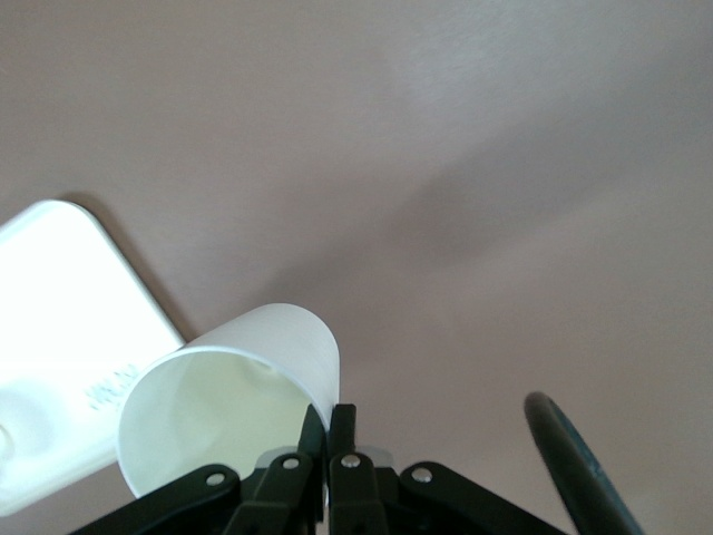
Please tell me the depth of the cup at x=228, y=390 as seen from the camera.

Looks like 201mm.

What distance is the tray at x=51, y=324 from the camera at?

I'd estimate 372mm.

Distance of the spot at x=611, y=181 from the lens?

It's about 309mm away.

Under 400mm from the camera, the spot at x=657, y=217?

Yes.

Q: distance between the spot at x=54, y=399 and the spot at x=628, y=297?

They're about 504mm apart.

